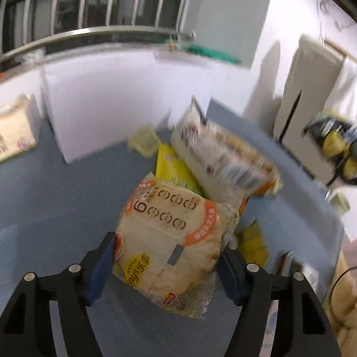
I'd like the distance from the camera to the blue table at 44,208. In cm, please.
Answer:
Roughly 14.4 cm from the viewpoint.
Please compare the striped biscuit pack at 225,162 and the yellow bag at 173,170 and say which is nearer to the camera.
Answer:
Should be the striped biscuit pack.
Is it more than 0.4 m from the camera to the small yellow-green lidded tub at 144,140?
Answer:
no
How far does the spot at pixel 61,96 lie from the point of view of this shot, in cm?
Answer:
About 13.3 cm.
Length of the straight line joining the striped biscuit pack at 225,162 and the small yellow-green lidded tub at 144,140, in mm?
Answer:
Best guess: 119 mm.
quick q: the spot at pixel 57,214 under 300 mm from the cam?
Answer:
yes
